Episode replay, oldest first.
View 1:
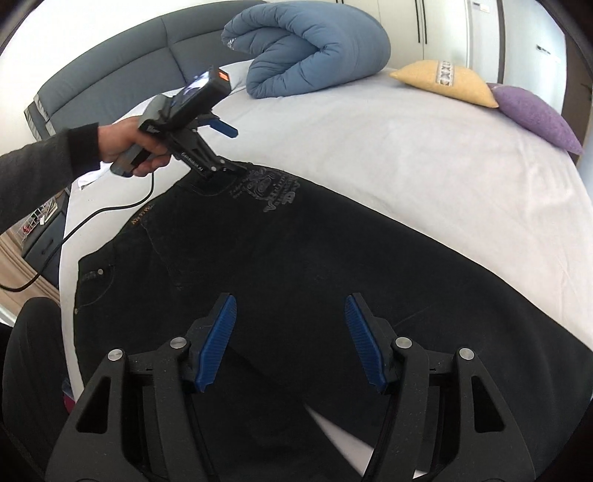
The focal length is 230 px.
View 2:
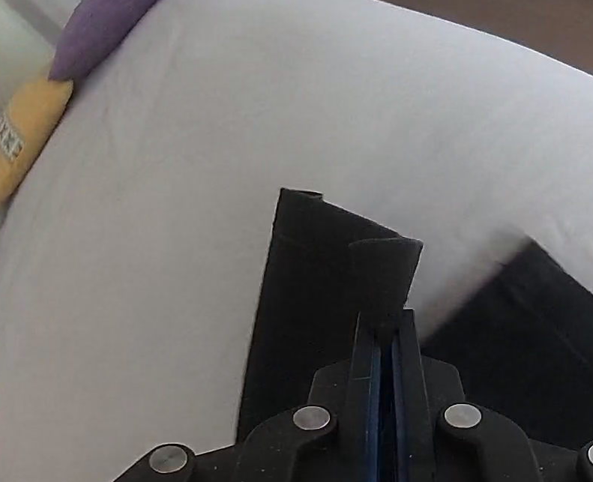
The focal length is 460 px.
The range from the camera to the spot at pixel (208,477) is 70 mm.
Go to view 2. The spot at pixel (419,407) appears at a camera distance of 81 mm.
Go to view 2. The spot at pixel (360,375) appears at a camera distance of 94 mm.
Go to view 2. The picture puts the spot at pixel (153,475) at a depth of 67 mm.
